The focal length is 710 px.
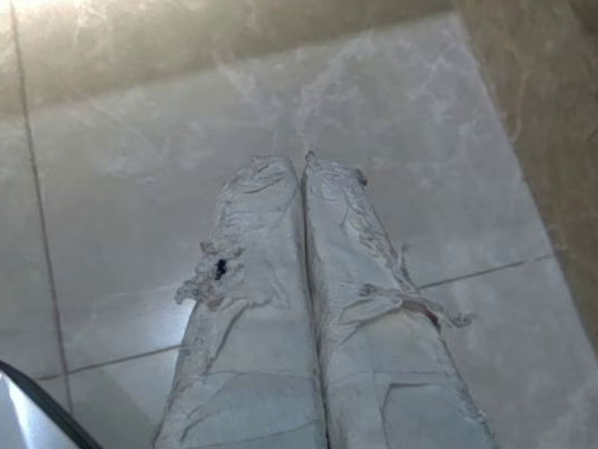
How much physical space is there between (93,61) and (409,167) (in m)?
0.41

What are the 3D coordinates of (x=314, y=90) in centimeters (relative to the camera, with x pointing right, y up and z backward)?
(1.8, 16.3, -86.5)

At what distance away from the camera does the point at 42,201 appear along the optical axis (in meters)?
0.80

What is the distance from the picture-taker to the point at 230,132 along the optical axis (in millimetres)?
843

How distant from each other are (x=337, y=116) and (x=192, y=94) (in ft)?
0.58

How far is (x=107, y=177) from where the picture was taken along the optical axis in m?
0.82

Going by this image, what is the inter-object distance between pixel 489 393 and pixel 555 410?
0.07 metres

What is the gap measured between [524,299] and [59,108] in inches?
22.95

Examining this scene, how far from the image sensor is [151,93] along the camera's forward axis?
2.809ft

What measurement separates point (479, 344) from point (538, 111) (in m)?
0.25

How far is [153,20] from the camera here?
89.0 centimetres

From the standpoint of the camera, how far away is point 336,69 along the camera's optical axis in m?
0.88

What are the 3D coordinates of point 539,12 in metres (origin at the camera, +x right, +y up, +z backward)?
(0.234, 0.207, -0.713)

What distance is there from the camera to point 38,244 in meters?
0.79

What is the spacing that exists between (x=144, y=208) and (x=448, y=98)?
385mm

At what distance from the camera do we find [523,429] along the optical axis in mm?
746

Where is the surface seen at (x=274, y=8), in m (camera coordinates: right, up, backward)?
(-0.032, 0.275, -0.902)

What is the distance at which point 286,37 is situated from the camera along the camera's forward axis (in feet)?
2.92
